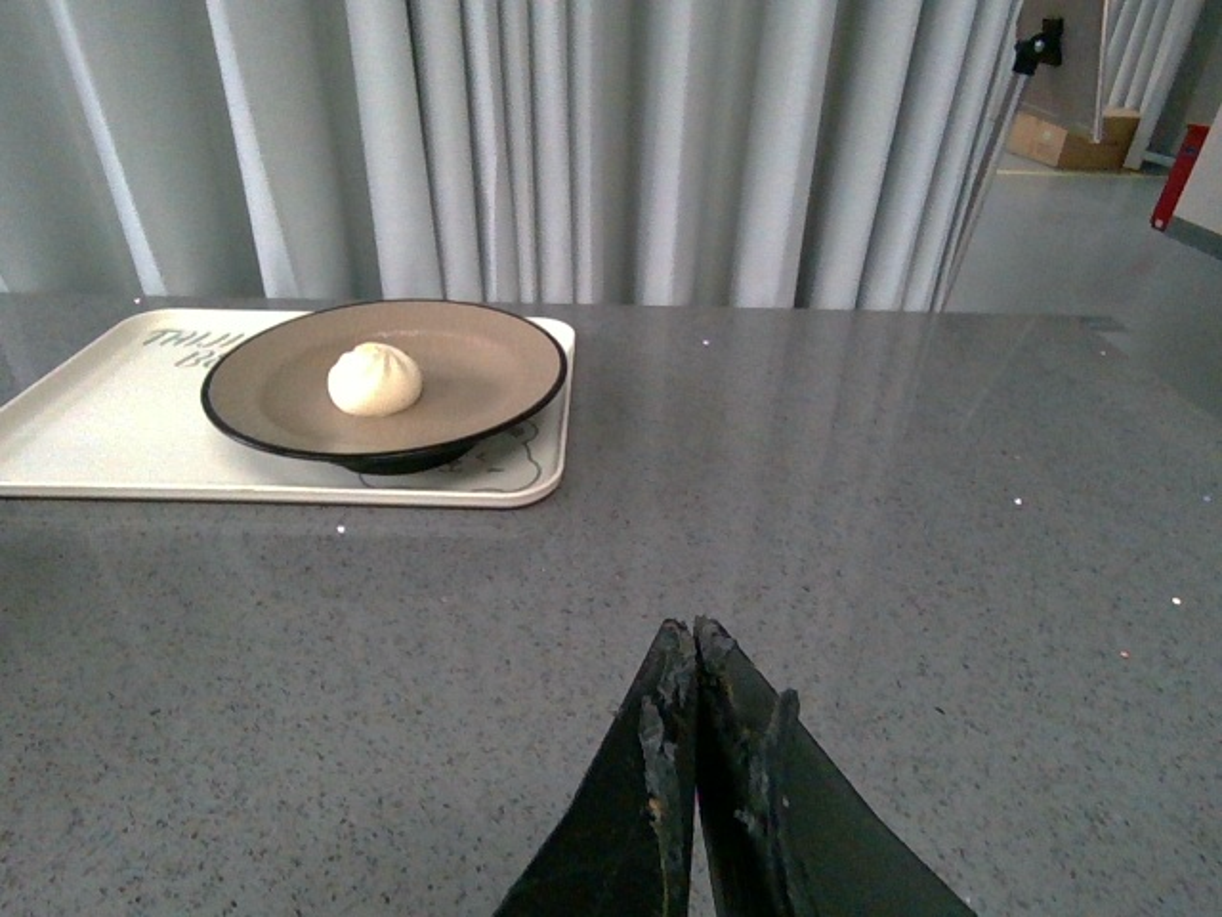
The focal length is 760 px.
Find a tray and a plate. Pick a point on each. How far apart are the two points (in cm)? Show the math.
Tray: at (111, 428), depth ≈ 51.3 cm
Plate: at (493, 367), depth ≈ 53.8 cm
Difference in the image plane ≈ 26.0 cm
Depth difference = 53.8 − 51.3 = 2.5 cm
Total distance = √(difference in the image plane² + depth difference²) = √(26.0² + 2.5²) = 26.1 cm
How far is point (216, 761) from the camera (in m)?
0.300
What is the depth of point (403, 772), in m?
0.297
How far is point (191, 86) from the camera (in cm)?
65.7
